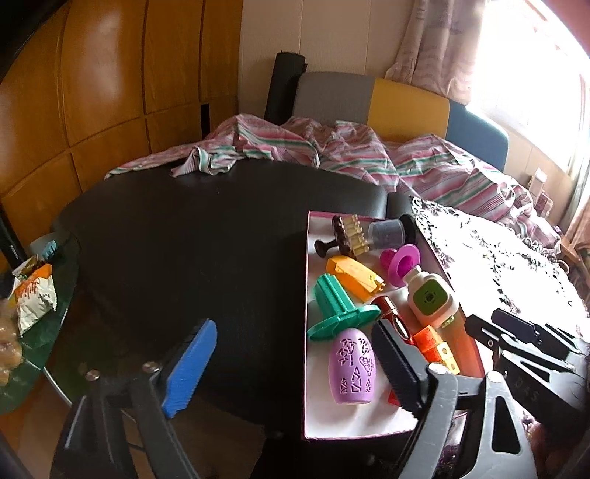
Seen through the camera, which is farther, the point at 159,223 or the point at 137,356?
the point at 159,223

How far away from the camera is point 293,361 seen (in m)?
0.204

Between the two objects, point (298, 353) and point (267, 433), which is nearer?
point (267, 433)

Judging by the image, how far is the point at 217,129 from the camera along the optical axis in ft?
2.399

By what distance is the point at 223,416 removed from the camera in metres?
0.155

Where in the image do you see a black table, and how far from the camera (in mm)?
[184,240], 332 mm

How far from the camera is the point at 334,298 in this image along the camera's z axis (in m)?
0.221

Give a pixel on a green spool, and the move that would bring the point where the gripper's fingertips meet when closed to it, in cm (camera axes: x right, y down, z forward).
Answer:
[339, 306], offset (4.5, 1.2, 8.2)

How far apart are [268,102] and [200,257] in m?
1.156

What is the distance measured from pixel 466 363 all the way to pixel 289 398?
0.657 feet

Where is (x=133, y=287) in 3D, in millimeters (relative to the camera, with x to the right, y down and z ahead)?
(-219, 41, 253)

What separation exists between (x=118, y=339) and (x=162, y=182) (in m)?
0.448

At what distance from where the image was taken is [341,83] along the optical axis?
840mm

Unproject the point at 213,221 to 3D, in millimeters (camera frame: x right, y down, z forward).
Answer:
(-138, -63, 374)

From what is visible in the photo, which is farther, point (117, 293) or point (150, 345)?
point (117, 293)

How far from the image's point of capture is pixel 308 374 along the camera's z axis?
19.0cm

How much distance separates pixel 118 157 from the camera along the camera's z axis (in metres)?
0.662

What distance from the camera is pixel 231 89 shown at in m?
1.137

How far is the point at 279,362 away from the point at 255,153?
58.7 cm
